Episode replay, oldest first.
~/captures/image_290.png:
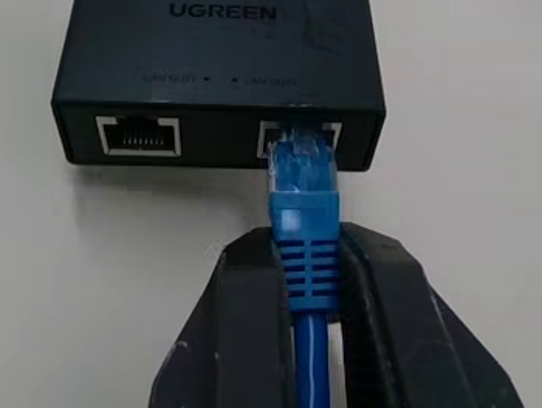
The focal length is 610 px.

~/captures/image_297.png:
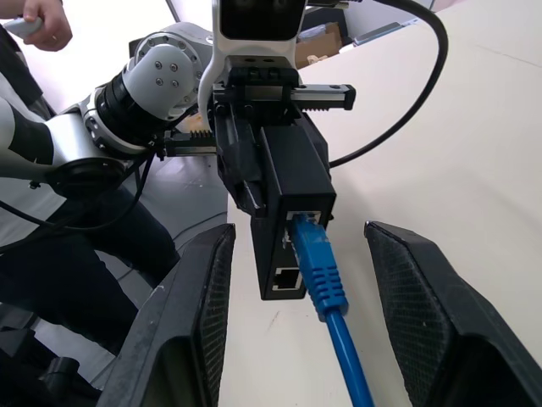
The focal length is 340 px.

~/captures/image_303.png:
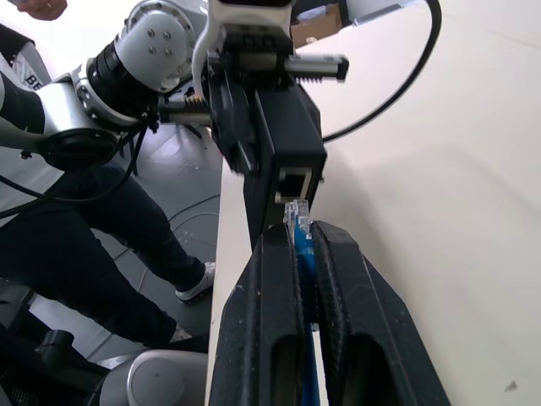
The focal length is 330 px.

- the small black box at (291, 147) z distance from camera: 10.7 centimetres
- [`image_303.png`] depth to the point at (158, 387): 37.2 centimetres
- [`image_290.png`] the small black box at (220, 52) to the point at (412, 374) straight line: 6.5 centimetres
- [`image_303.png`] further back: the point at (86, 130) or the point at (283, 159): the point at (86, 130)
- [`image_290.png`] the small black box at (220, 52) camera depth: 10.6 centimetres
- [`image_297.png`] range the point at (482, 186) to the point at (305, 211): 22.6 centimetres
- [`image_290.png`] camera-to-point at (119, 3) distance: 10.9 centimetres
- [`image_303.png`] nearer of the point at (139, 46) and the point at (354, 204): the point at (139, 46)
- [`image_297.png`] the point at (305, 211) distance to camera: 10.5 centimetres
